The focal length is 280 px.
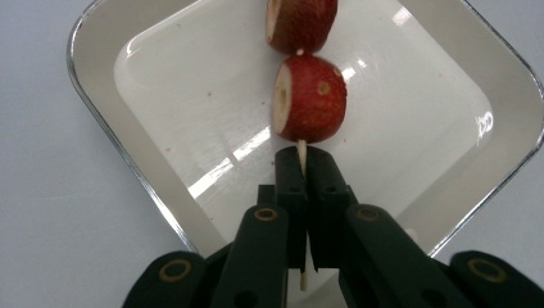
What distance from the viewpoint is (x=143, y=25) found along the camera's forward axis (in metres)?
0.120

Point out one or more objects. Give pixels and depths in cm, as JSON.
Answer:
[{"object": "white square dish", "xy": [161, 186], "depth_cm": 10.9}, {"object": "wooden skewer", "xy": [302, 154], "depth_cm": 9.2}]

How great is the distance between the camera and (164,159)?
0.363ft

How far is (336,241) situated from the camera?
0.077 metres

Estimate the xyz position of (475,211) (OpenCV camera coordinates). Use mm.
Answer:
(86, 24, 116)

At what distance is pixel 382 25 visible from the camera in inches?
5.29

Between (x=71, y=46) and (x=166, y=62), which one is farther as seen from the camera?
(x=166, y=62)

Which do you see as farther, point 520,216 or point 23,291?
point 520,216

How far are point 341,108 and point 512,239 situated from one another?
0.101 metres

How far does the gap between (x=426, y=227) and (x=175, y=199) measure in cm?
10.3

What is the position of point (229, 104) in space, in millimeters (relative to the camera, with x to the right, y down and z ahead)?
(-18, -21, 118)

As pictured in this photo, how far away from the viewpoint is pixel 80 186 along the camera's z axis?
10.9cm

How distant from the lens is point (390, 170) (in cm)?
11.8

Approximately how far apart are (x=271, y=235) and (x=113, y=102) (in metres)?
0.087

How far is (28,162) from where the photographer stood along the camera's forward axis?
109mm

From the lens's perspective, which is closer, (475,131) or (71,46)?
(71,46)

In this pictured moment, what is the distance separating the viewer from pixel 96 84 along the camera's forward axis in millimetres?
106
